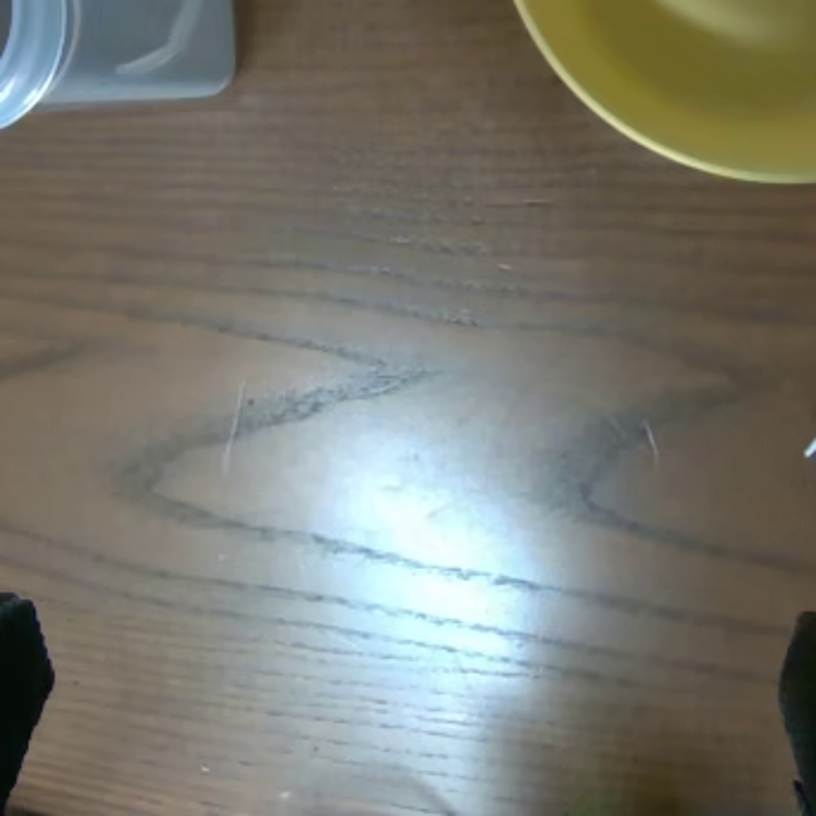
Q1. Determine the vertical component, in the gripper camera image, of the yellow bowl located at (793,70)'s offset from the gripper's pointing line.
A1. In the wrist camera image, the vertical offset of the yellow bowl located at (793,70) from the gripper's pointing line is 6.4 cm up.

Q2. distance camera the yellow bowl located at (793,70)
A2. The depth at the yellow bowl located at (793,70) is 17.9 cm.

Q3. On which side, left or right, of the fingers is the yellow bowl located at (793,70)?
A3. In this image, the yellow bowl located at (793,70) sits on the gripper's right.

